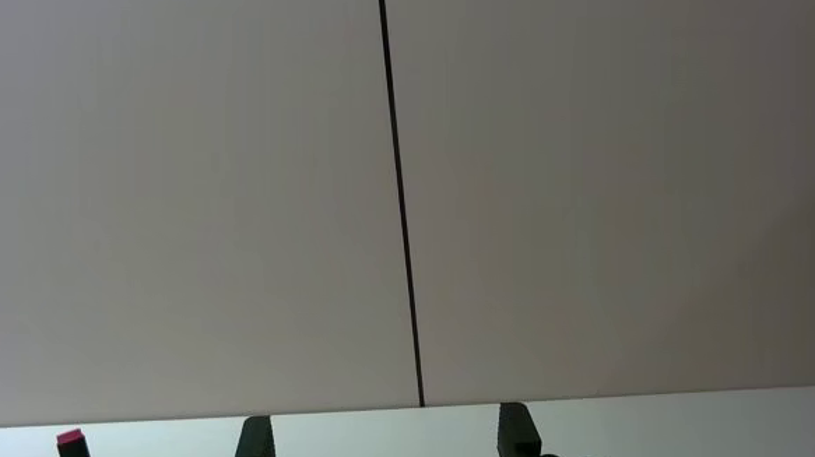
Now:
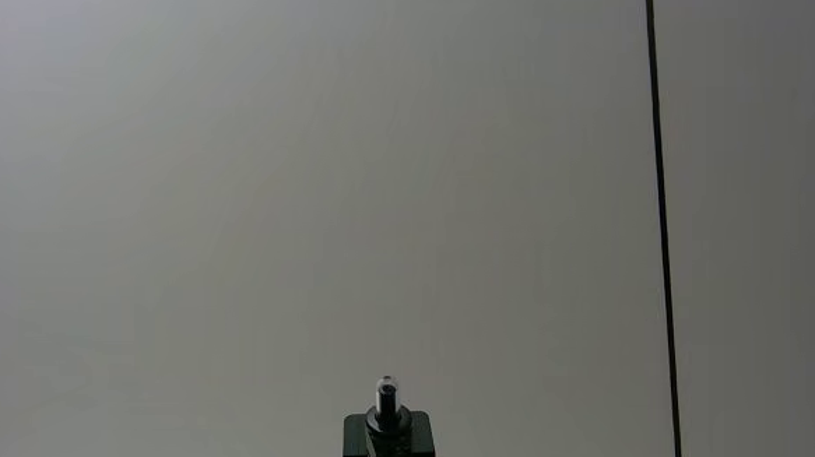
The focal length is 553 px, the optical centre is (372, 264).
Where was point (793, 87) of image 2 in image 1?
out of view
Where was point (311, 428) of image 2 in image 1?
[88, 293]
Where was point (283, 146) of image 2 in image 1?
out of view
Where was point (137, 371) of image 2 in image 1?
out of view
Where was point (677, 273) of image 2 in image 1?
[404, 134]
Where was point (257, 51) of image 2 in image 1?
out of view
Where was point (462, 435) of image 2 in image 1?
[230, 289]
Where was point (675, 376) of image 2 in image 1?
[406, 227]
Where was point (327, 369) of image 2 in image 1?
[96, 235]
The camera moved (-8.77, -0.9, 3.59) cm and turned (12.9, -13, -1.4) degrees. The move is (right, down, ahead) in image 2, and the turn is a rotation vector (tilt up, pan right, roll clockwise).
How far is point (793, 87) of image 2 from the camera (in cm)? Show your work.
Same point in image 1: out of view, so can't triangulate
Estimated depth ≈ 32.6 cm
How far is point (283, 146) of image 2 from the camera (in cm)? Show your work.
Same point in image 1: out of view, so can't triangulate
Estimated depth ≈ 43.2 cm
